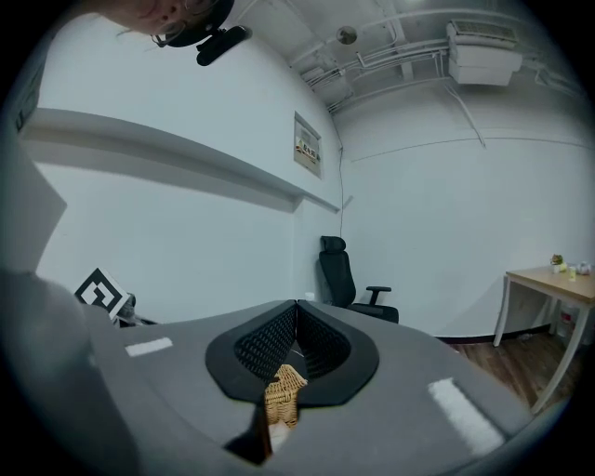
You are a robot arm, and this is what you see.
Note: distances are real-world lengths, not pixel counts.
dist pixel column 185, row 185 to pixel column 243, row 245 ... 446 mm
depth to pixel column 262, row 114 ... 723 mm
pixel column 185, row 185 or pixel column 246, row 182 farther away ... pixel column 246, row 182
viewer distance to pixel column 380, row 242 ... 1316 mm
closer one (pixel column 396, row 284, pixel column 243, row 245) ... pixel column 243, row 245
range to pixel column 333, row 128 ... 1616 mm
